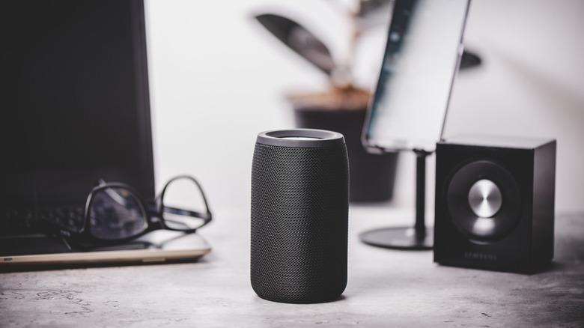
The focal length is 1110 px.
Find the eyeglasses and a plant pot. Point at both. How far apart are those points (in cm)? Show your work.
Eyeglasses: at (135, 213), depth ≈ 101.3 cm
Plant pot: at (350, 126), depth ≈ 123.4 cm
Gap across the image ≈ 22.7 cm
Depth gap = 123.4 - 101.3 = 22.1 cm
Straight-line distance = √(gap across the image² + depth gap²) = √(22.7² + 22.1²) = 31.7 cm
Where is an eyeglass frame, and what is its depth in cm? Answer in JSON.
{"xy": [145, 210], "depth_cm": 96.0}
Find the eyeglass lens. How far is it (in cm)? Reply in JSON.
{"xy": [116, 214], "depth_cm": 101.1}
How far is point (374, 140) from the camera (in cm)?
104.5
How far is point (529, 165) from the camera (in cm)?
89.8
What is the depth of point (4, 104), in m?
1.04
